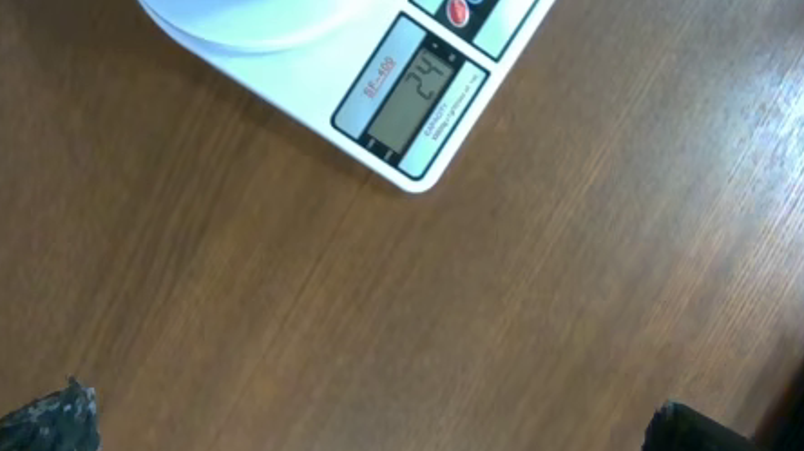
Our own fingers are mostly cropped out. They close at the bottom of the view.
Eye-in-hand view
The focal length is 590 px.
Input: How much further along its pointing direction must the tool tip go to reach the level of the scale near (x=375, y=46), in cm? Tell me briefly.
Output: Around 23.2 cm forward.
Input: Determine whether the gripper is lined up with the scale to a tolerance of 4 cm. True or false?
Output: true
